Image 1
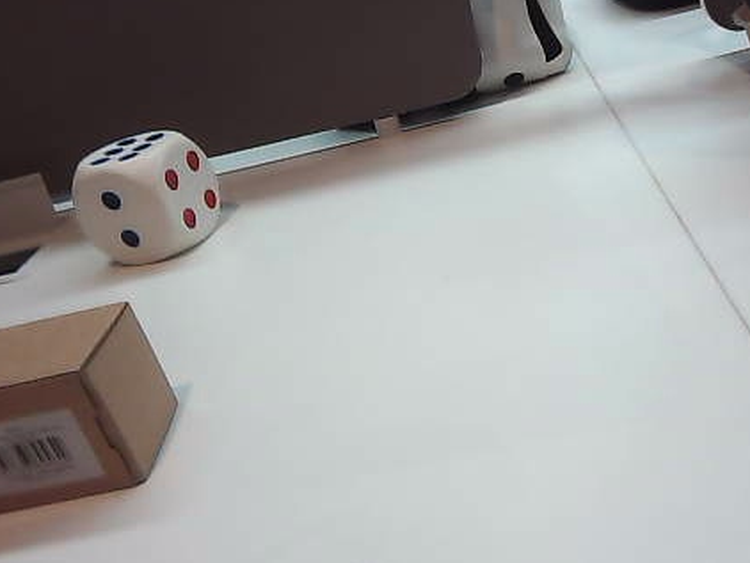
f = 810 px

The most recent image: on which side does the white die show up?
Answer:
left
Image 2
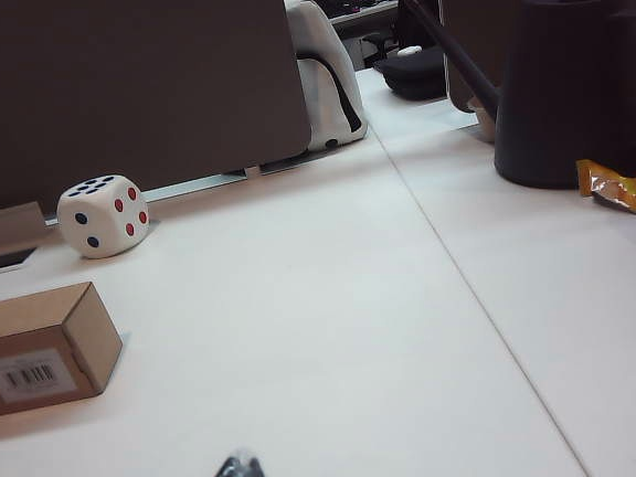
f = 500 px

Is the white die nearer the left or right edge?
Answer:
left
